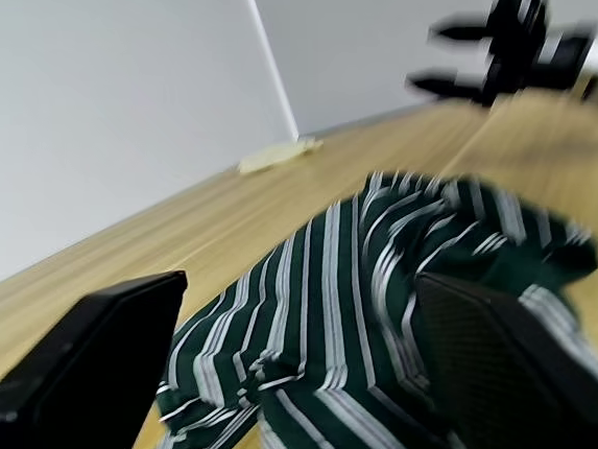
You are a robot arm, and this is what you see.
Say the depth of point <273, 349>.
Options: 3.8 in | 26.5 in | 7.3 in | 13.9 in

7.3 in

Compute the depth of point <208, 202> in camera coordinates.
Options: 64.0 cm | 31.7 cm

64.0 cm

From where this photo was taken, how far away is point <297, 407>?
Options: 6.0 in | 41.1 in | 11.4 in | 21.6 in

6.0 in

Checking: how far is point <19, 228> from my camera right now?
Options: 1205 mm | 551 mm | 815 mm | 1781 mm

551 mm

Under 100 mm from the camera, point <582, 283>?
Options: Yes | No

No

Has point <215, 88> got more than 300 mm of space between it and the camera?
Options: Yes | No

Yes

